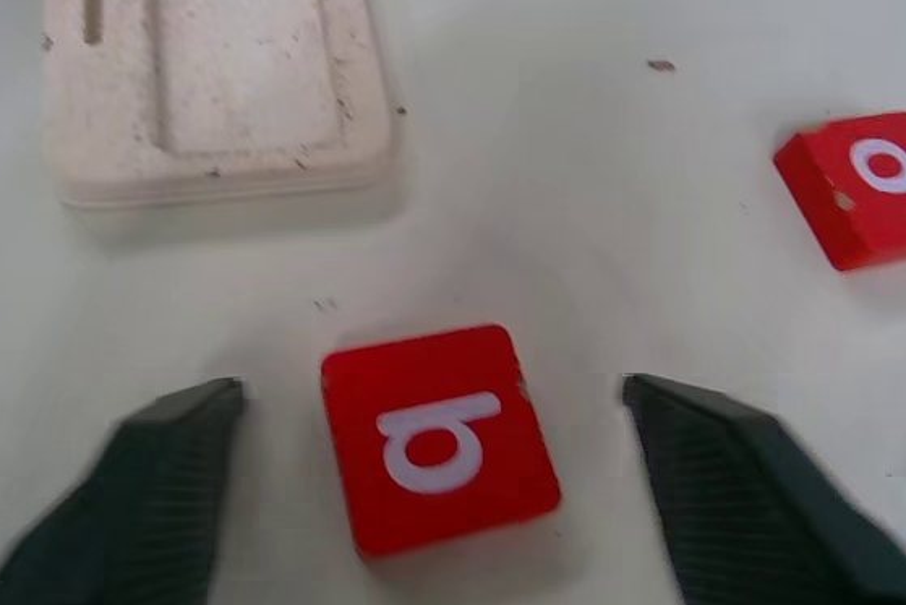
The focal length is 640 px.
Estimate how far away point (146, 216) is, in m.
0.11
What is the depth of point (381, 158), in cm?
11.6
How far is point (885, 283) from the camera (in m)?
0.13
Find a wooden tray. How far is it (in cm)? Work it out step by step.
Location: (213, 78)
Edges: (46, 82), (384, 82)
Size in the image = 384 − 46 = 338 px
Actual size ≈ 5.9 cm
Distance = focal length × actual size / size in the image = 640 × 5.9 / 338 = 11.2 cm
